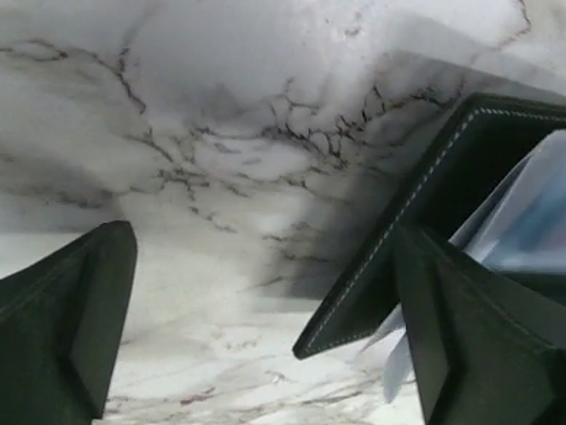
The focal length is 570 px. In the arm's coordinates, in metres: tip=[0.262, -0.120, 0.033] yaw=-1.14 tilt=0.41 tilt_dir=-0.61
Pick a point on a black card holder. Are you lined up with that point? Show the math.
Black card holder: at (486, 136)
Spot straight below the gripper: (244, 193)
Offset right in the picture ≈ 0.069 m
Offset up in the picture ≈ 0.012 m
Picture right, in the arm's axes = (cos(yaw), sin(yaw)) = (cos(-1.14), sin(-1.14)) = (0.418, -0.909)
Picture up, in the arm's axes = (-sin(yaw), cos(yaw)) = (0.909, 0.418)
Move = offset right * picture right + offset up * picture up = 0.069 * (0.418, -0.909) + 0.012 * (0.909, 0.418) = (0.040, -0.058) m
Target = tip + move = (0.262, -0.120) + (0.040, -0.058) = (0.302, -0.178) m
Distance to move = sqrt(0.040^2 + (-0.058)^2) = 0.070 m
Lined up (within 0.02 m)? 0.070 >= 0.02, so no
